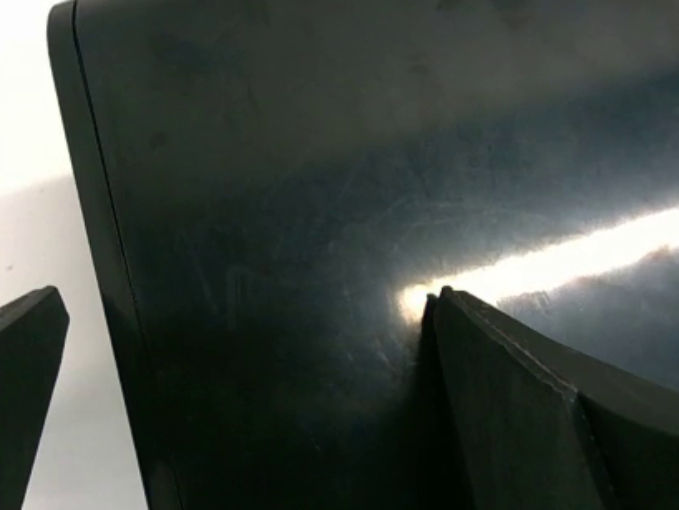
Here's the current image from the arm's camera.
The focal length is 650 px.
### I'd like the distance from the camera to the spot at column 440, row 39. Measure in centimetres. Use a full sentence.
From the viewpoint of this photo, the spot at column 440, row 39 is 16.6 cm away.

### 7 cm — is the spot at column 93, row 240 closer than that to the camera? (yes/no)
no

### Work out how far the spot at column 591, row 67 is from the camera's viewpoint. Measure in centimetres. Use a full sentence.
In camera coordinates, the spot at column 591, row 67 has a depth of 16.6 cm.

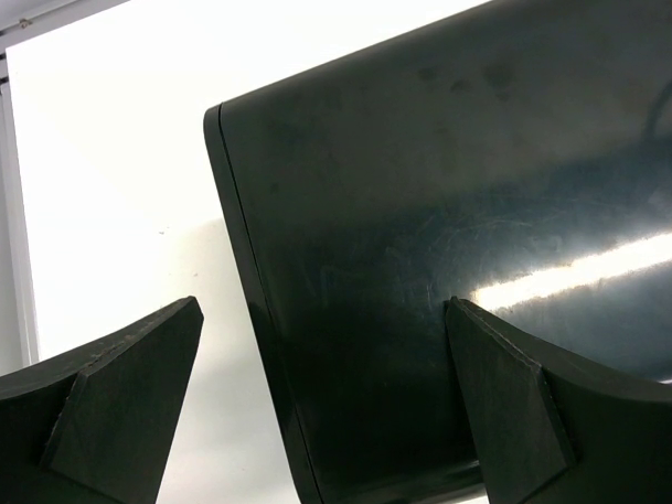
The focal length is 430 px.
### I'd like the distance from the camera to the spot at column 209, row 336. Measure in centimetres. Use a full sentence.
From the viewpoint of this photo, the spot at column 209, row 336 is 35.9 cm away.

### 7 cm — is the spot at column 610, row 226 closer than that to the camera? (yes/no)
no

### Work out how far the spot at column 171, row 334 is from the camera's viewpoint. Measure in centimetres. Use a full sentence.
In camera coordinates, the spot at column 171, row 334 has a depth of 12.6 cm.

